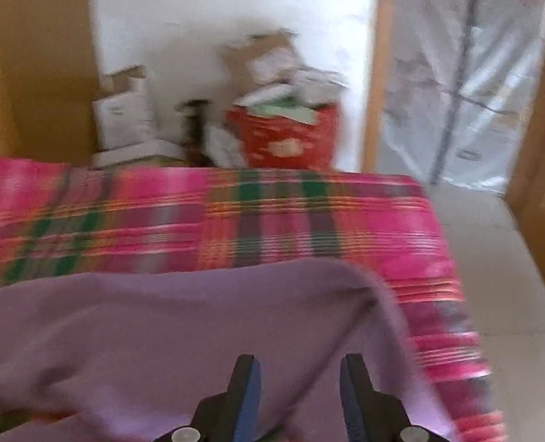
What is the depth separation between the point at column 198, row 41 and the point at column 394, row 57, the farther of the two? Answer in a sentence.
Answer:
The point at column 394, row 57 sits deeper in the scene than the point at column 198, row 41, by 0.23 metres.
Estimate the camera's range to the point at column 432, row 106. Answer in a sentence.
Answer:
The distance from the camera to the point at column 432, row 106 is 1.50 metres.
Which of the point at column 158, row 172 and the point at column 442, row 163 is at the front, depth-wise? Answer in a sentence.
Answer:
Between the point at column 158, row 172 and the point at column 442, row 163, the one that comes first in depth is the point at column 158, row 172.
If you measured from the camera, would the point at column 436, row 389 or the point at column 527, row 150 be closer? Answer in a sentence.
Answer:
Between the point at column 527, row 150 and the point at column 436, row 389, the nearer to the camera turns out to be the point at column 436, row 389.
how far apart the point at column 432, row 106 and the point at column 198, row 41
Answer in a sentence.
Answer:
From the point at column 432, row 106 to the point at column 198, row 41 it is 1.02 metres.
